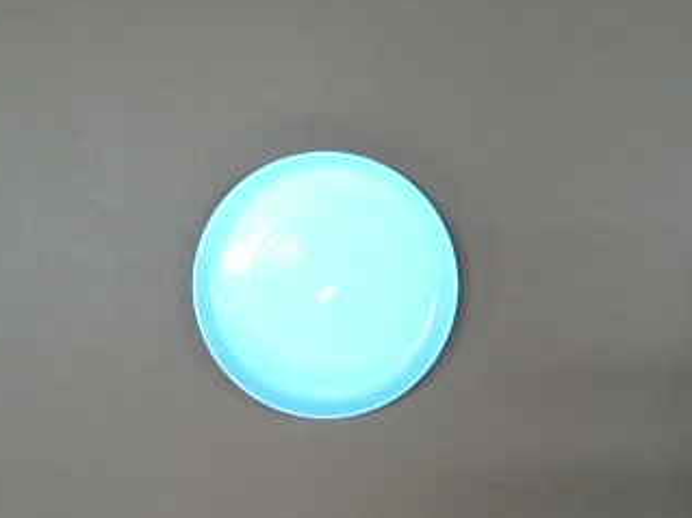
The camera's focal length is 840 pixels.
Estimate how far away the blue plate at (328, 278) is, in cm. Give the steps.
Real span ≈ 18.5 cm
Opposite edges: (325, 152), (325, 417)
Apparent span = 417 − 152 = 265 px
Depth = focal length × real span / apparent span = 840 × 18.5 / 265 = 58.6 cm
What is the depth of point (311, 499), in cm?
61.7
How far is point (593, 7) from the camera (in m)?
0.581
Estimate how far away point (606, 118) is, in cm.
58.7
